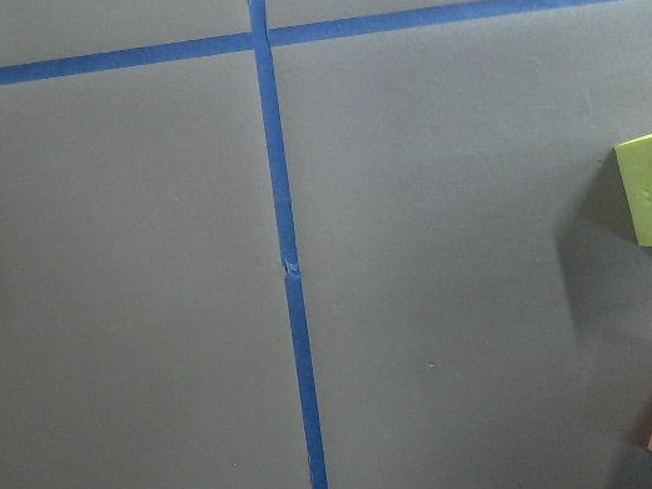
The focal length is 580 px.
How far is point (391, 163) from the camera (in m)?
0.344
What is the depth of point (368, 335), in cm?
35.4
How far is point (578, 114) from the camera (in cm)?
34.2
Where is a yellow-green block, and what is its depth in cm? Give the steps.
Pixel: (631, 168)
Edges: (635, 139), (635, 230)
Span in pixels = 230 - 139 = 91 px
Real span ≈ 5.4 cm
Distance = focal length · real span / span in pixels = 580 · 5.4 / 91 = 34.4 cm
